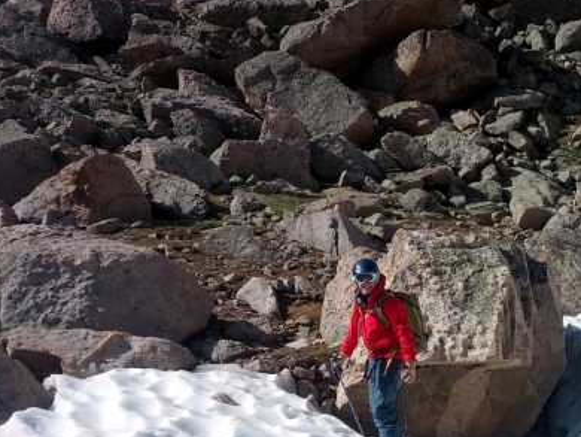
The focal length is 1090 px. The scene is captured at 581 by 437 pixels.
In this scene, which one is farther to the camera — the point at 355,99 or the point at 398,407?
the point at 355,99

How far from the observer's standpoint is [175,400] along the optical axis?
421 inches

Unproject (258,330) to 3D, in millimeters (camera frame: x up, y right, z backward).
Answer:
(-1298, -370, -12661)

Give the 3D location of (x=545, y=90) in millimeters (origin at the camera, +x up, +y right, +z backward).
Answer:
(2832, 5624, -23803)

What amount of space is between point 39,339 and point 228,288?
302 cm

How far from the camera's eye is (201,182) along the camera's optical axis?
690 inches

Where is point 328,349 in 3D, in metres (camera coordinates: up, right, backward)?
(-1.47, 0.42, -12.13)

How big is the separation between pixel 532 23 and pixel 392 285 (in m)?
16.9

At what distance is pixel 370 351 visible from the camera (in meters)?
9.85

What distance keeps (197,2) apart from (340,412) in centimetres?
1899

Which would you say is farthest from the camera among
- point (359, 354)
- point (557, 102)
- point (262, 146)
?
point (557, 102)

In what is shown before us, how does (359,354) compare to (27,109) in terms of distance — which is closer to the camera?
(359,354)

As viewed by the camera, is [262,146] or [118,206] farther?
[262,146]

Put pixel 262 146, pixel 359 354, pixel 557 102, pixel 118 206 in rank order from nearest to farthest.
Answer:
1. pixel 359 354
2. pixel 118 206
3. pixel 262 146
4. pixel 557 102

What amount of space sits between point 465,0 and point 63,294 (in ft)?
55.5

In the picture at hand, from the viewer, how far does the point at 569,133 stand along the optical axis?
22.1 metres

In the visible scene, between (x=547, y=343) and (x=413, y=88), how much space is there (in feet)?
39.4

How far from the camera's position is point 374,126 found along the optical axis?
69.4ft

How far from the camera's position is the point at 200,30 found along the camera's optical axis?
80.0 ft

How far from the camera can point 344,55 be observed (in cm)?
2345

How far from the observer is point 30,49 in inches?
909

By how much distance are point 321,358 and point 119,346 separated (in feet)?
7.12

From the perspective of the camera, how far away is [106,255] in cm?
1219
